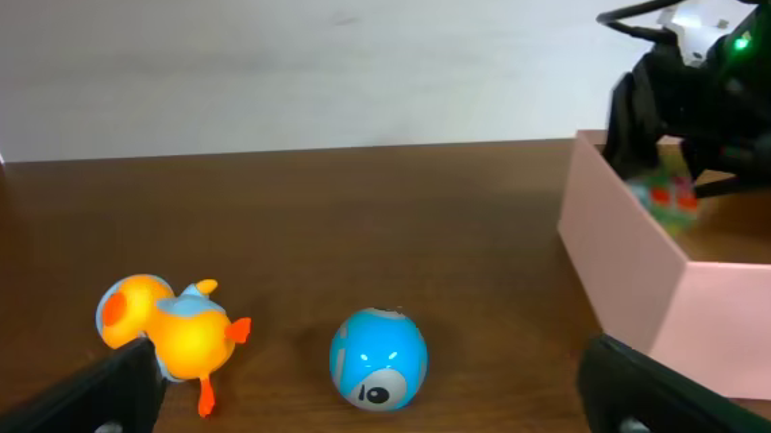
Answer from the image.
Along the gripper's pointing direction, would the ball lie beyond a 6.2 in advance? True or false?

false

Along the gripper's pointing direction, would the orange toy lie beyond a 7.5 in advance? True or false?

false

Where does the orange toy sit, left or right, with respect to the gripper?

left

am I lined up on the ball to within 2 in
True or false?

false

